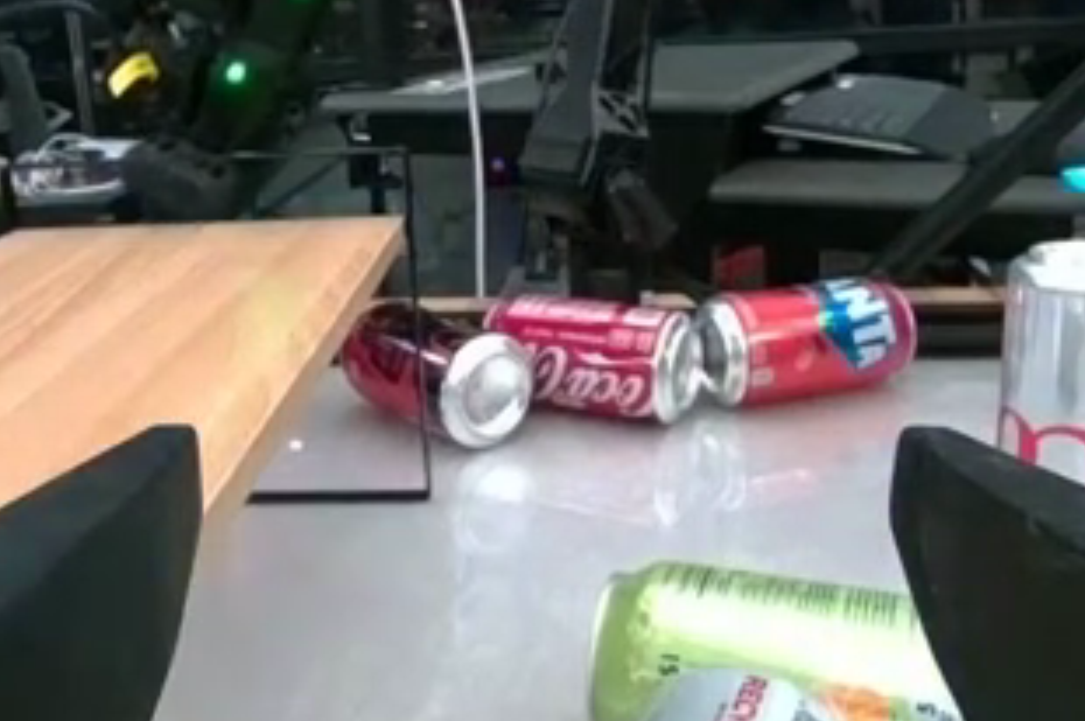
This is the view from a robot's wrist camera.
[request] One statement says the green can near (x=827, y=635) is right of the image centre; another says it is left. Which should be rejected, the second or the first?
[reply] the second
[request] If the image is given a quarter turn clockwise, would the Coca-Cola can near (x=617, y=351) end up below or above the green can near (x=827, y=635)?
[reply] above
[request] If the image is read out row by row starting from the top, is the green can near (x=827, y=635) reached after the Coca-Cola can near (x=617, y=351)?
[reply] yes
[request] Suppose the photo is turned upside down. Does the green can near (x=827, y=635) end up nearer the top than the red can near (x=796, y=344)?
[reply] yes
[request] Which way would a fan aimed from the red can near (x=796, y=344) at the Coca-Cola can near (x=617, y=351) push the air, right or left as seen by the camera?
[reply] left
